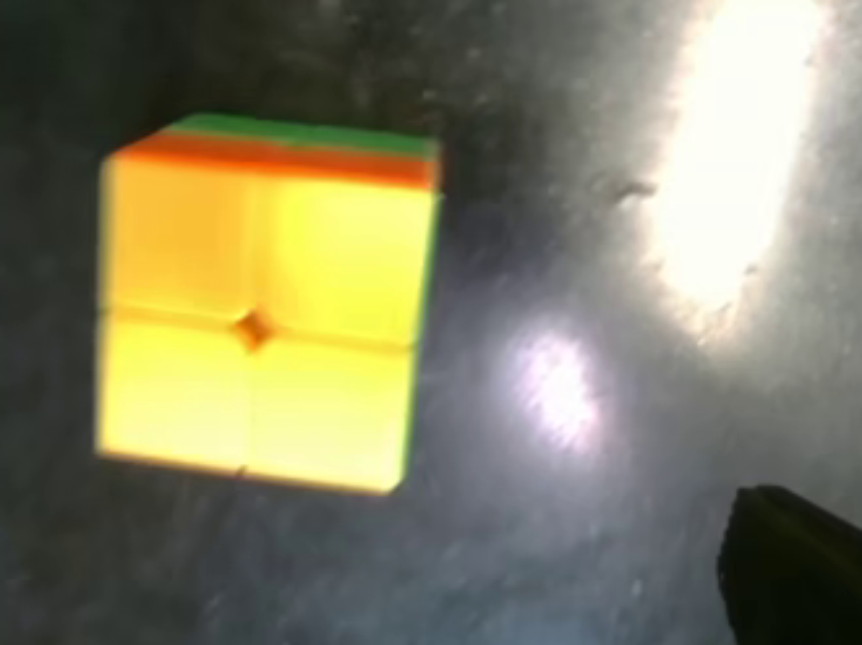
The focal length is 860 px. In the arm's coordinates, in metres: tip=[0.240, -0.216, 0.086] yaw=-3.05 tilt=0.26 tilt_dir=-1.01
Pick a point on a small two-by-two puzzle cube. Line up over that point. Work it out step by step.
Small two-by-two puzzle cube: pixel (265, 304)
Spot straight below the gripper: (369, 350)
Offset right in the image ≈ -0.016 m
Offset up in the image ≈ 0.007 m
Image right, in the arm's axes = (cos(yaw), sin(yaw)) = (cos(-3.05), sin(-3.05)) = (-0.996, -0.091)
Image up, in the arm's axes = (-sin(yaw), cos(yaw)) = (0.091, -0.996)
Move = offset right × image right + offset up × image up = -0.016 × (-0.996, -0.091) + 0.007 × (0.091, -0.996) = (0.017, -0.006) m
Target = tip + move = (0.240, -0.216) + (0.017, -0.006) = (0.257, -0.222) m
Length of the move = √(0.017² + (-0.006)²) = 0.018 m
Lined up to begin with (within 0.02 m)? 0.018 < 0.02, so yes
